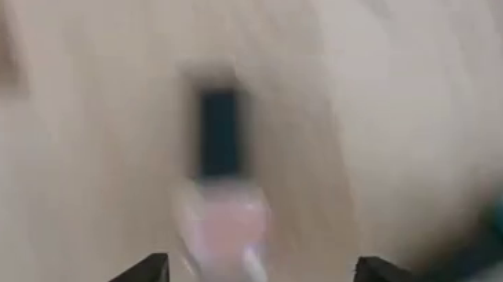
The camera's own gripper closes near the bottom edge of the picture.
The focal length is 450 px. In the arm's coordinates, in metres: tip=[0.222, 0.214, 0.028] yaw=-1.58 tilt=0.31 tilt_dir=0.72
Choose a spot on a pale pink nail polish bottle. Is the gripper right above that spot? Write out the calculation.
Pale pink nail polish bottle: at (221, 200)
Where the gripper would land: (269, 243)
Gap right in the image ≈ -0.015 m
Gap up in the image ≈ 0.013 m
Image right, in the arm's axes = (cos(yaw), sin(yaw)) = (cos(-1.58), sin(-1.58)) = (-0.009, -1.000)
Image up, in the arm's axes = (-sin(yaw), cos(yaw)) = (1.000, -0.009)
Move = gap right * image right + gap up * image up = -0.015 * (-0.009, -1.000) + 0.013 * (1.000, -0.009) = (0.013, 0.015) m
Target = tip + move = (0.222, 0.214) + (0.013, 0.015) = (0.235, 0.229) m
Length of the move = sqrt(0.013^2 + 0.015^2) = 0.01985 m
Lined up (within 0.02 m)? 0.01985 < 0.02, so yes
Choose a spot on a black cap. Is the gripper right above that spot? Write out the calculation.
Black cap: at (221, 112)
Where the gripper would land: (269, 243)
Gap right in the image ≈ -0.015 m
Gap up in the image ≈ 0.040 m
Image right, in the arm's axes = (cos(yaw), sin(yaw)) = (cos(-1.58), sin(-1.58)) = (-0.009, -1.000)
Image up, in the arm's axes = (-sin(yaw), cos(yaw)) = (1.000, -0.009)
Move = gap right * image right + gap up * image up = -0.015 * (-0.009, -1.000) + 0.040 * (1.000, -0.009) = (0.040, 0.015) m
Target = tip + move = (0.222, 0.214) + (0.040, 0.015) = (0.262, 0.229) m
Length of the move = sqrt(0.040^2 + 0.015^2) = 0.043 m
Lined up (within 0.02 m)? 0.043 >= 0.02, so no
